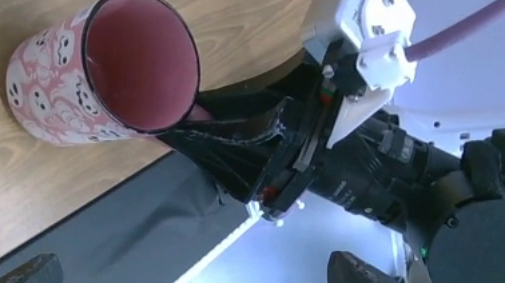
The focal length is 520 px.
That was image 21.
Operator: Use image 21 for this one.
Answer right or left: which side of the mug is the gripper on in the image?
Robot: right
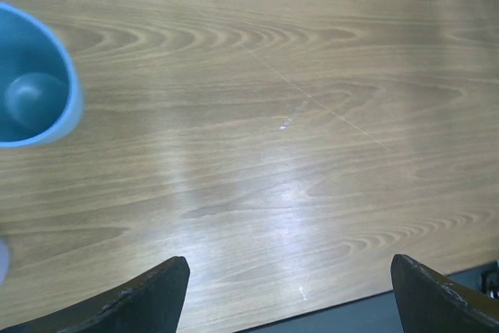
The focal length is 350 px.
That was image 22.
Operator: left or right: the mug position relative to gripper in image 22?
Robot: left
